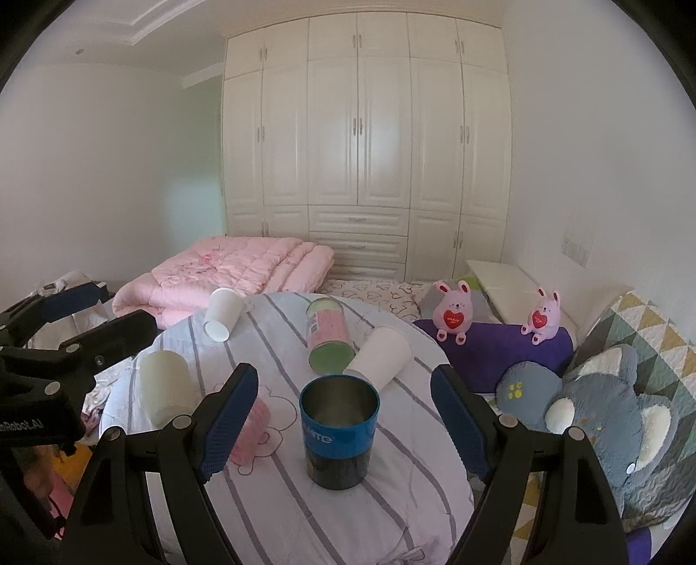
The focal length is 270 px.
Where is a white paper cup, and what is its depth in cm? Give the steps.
Location: (385, 353)
Edge pixels: (362, 346), (399, 371)
Span in pixels = √((399 - 362)² + (371 - 346)²) = 45 px
True span ≈ 6.0 cm
Depth = focal length · true span / span in pixels = 270 · 6.0 / 45 = 36.0 cm
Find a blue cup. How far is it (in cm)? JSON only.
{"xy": [339, 407], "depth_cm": 22.6}
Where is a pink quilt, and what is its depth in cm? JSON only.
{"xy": [252, 265], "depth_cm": 126.1}
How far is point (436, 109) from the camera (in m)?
1.514
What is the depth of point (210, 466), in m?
0.063
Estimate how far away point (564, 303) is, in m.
0.988
